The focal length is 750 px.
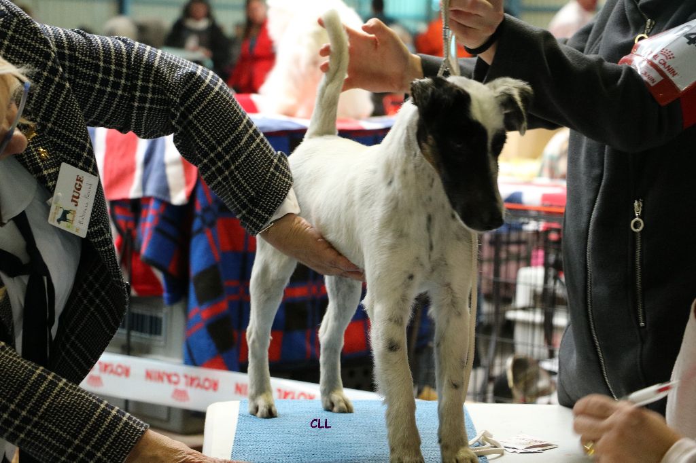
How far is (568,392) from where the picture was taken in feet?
5.36

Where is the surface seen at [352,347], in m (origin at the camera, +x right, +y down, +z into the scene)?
(0.02, 0.44, 2.83)

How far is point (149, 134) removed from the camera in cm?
137

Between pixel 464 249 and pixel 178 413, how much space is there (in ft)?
7.07

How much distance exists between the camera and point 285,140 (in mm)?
2691

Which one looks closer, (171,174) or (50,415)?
(50,415)

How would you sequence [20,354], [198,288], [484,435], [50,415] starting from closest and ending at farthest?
1. [50,415]
2. [20,354]
3. [484,435]
4. [198,288]

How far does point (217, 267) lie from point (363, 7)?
5.99 m

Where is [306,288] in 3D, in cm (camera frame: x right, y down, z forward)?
(-16, 21, 278)

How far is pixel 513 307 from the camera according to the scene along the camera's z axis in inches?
134

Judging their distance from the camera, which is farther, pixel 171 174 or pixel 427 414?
pixel 171 174

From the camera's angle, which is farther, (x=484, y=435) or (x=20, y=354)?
(x=484, y=435)

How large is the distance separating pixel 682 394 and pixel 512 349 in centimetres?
293

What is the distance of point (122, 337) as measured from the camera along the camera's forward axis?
318 cm

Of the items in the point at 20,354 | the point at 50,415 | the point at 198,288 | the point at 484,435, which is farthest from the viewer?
the point at 198,288

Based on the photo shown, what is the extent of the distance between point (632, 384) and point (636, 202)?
13.5 inches

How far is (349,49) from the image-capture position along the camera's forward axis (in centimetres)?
153

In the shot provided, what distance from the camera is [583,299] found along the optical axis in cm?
147

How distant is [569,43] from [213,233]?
1.53 m

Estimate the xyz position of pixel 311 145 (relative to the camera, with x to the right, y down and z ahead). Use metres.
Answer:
(-0.08, -0.19, 1.61)

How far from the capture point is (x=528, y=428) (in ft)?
5.10

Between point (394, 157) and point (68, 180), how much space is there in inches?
20.3

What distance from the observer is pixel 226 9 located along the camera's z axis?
7.91 m
